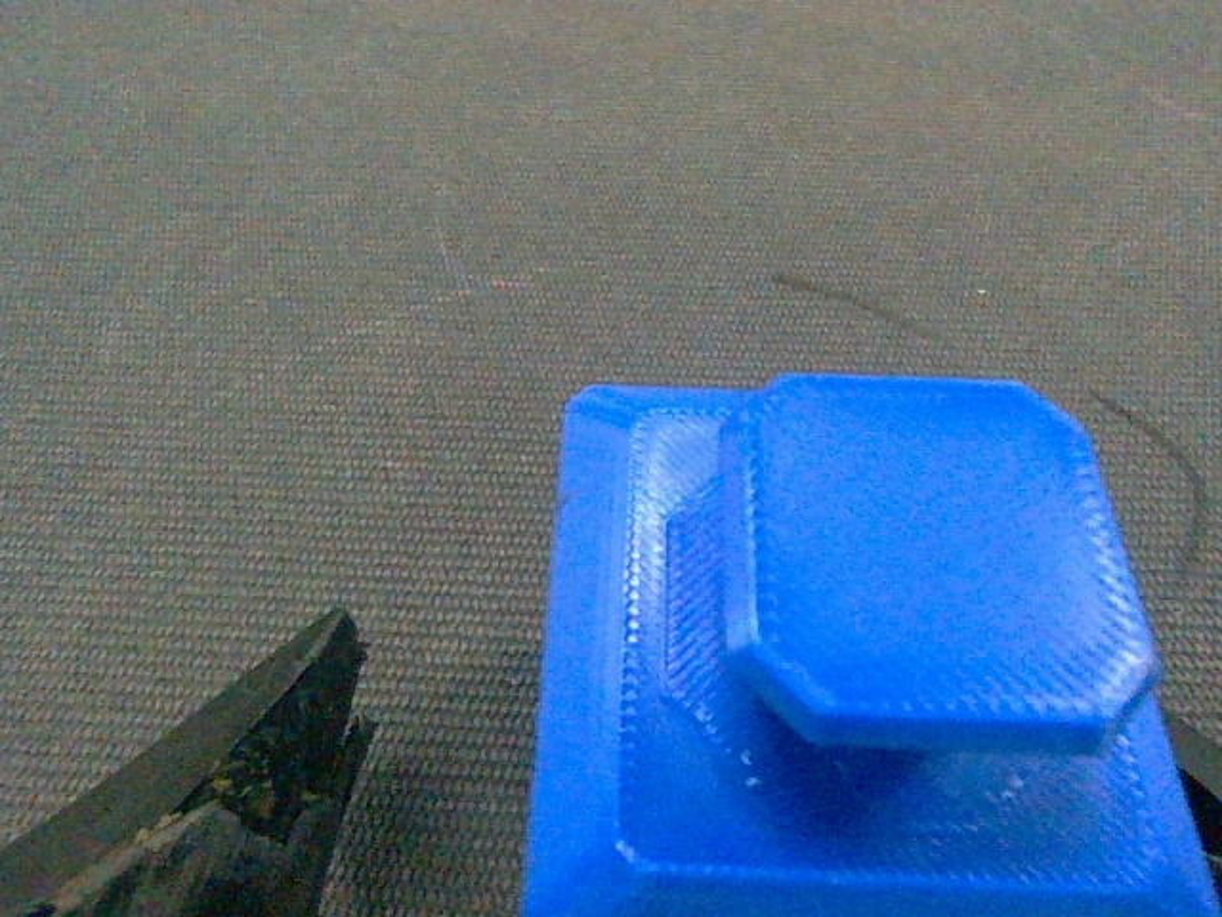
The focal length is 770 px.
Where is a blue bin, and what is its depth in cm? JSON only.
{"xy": [850, 660], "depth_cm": 5.0}
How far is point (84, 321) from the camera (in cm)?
16.3
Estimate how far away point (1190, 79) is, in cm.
22.2
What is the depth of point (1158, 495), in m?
0.141
